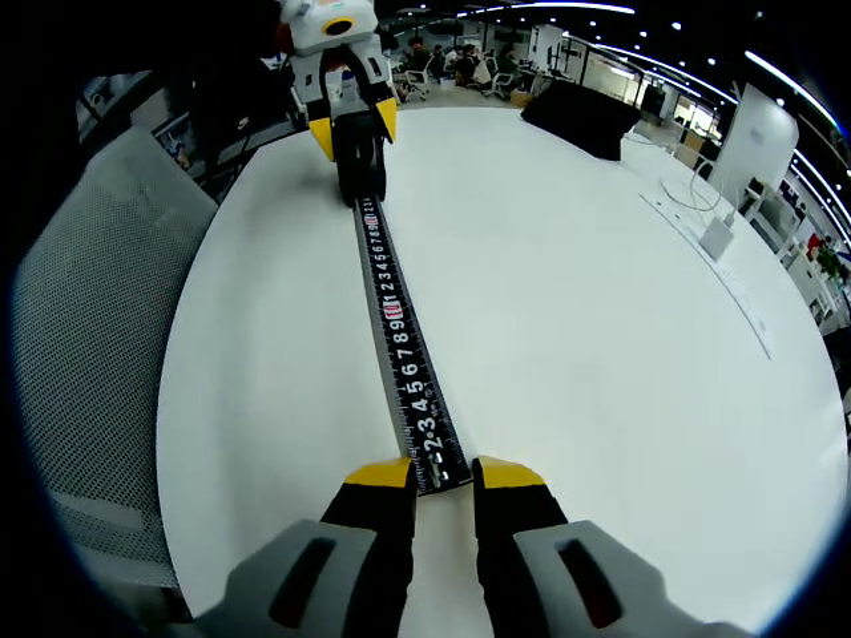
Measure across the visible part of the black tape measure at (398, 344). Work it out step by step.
True size ≈ 2.6 cm
Edges: (378, 351), (422, 337)
Apparent size = √((422 - 378)² + (351 - 337)²) = 46 px
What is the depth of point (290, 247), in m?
0.215
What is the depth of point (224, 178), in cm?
99.7
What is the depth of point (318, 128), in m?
0.198
